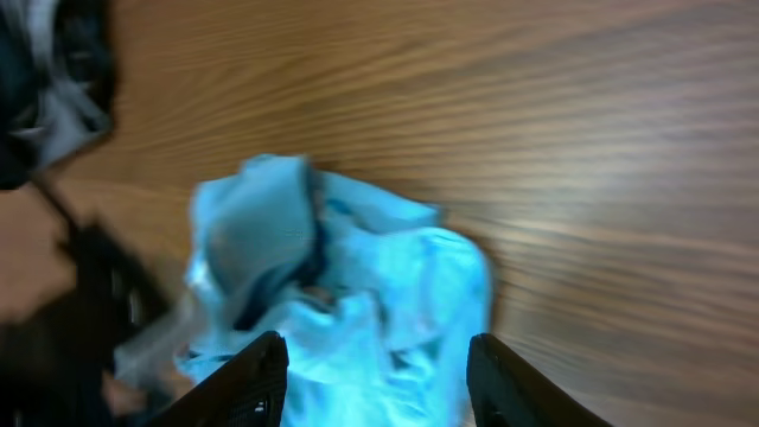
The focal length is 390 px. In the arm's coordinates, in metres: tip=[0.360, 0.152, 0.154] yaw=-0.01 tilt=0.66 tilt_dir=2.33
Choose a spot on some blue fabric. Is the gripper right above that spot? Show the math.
Blue fabric: at (304, 230)
Where the gripper would land: (501, 274)
Gap right in the picture ≈ -0.126 m
Gap up in the picture ≈ 0.026 m
Picture right, in the arm's axes = (cos(yaw), sin(yaw)) = (cos(-0.01), sin(-0.01)) = (1.000, -0.010)
Picture up, in the arm's axes = (-sin(yaw), cos(yaw)) = (0.010, 1.000)
Move = gap right * picture right + gap up * picture up = -0.126 * (1.000, -0.010) + 0.026 * (0.010, 1.000) = (-0.126, 0.027) m
Target = tip + move = (0.360, 0.152) + (-0.126, 0.027) = (0.234, 0.179) m
Distance to move = sqrt((-0.126)^2 + 0.027^2) = 0.129 m
Lined up (within 0.02 m)? 0.129 >= 0.02, so no
